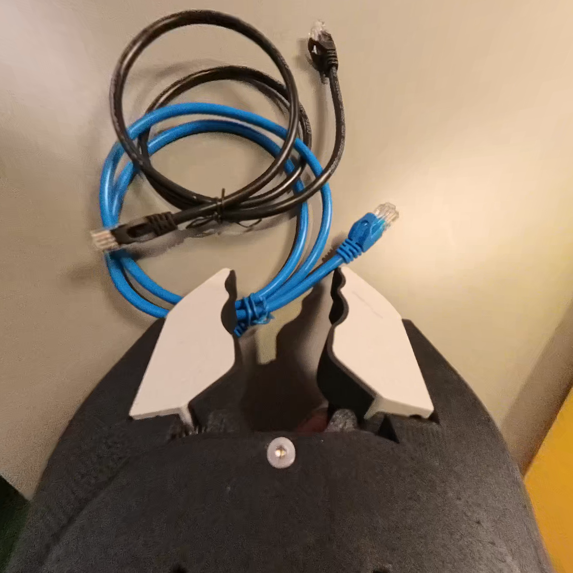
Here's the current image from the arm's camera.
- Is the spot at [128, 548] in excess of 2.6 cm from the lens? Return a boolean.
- True
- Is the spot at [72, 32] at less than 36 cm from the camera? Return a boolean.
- True
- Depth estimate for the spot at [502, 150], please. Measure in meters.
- That's 0.177 m.
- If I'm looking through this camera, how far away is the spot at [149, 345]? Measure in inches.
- Depth: 3.1 in.
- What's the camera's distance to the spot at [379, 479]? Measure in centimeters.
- It's 4.6 cm away.
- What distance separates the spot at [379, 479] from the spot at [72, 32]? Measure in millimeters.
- roughly 299 mm
